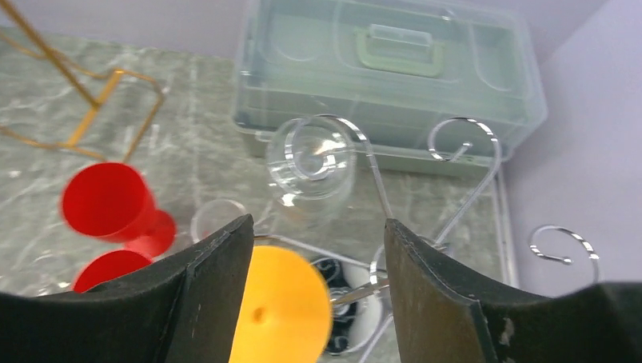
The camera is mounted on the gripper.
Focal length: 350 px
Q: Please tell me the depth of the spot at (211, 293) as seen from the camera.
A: approx. 9.8 centimetres
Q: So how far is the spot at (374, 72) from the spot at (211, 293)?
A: approx. 37.6 centimetres
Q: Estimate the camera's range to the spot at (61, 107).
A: approx. 57.7 centimetres
